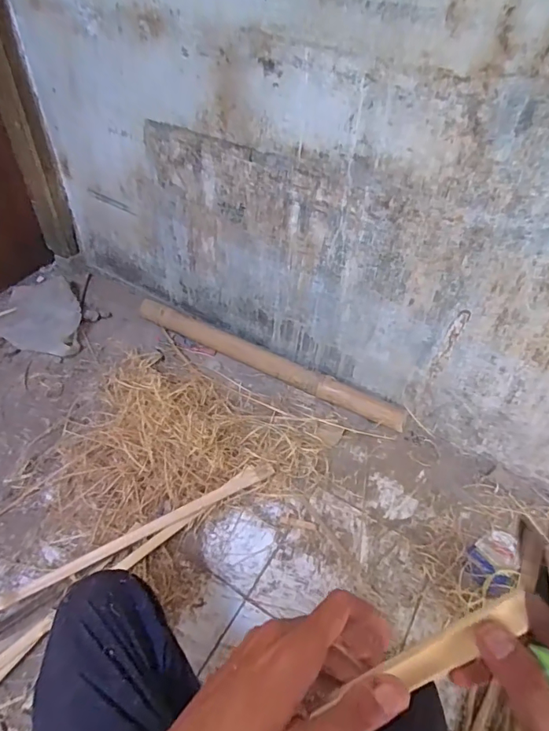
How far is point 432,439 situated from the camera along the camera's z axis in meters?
1.215

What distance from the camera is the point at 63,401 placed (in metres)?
1.267

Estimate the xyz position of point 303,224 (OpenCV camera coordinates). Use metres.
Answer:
(0.067, -0.328, 1.055)

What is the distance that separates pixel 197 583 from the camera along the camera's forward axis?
37.52 inches

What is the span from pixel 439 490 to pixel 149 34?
1237 mm

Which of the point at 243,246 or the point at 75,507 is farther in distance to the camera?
the point at 243,246

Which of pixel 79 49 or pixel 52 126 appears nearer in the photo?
pixel 79 49

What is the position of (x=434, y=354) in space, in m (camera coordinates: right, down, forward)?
(0.378, -0.025, 1.071)

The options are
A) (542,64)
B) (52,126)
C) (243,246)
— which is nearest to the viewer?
(542,64)

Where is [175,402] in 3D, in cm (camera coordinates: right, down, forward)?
(-23.5, 8.8, 107.1)

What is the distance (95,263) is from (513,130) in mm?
1397

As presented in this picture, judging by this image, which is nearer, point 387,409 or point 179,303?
point 387,409

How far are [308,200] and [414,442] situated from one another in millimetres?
674

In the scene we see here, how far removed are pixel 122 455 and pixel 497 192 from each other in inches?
36.94

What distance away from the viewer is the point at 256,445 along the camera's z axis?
1115 millimetres

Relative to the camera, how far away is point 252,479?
1065 millimetres

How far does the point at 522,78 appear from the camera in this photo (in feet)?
2.216

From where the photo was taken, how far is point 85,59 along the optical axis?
3.610 feet

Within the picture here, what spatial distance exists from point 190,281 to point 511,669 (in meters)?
1.316

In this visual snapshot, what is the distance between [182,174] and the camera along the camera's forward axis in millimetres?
1160

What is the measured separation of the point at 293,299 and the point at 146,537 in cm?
68.2

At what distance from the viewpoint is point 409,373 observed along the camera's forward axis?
115.2 centimetres

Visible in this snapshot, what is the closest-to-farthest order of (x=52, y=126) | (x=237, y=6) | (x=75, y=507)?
(x=237, y=6)
(x=75, y=507)
(x=52, y=126)
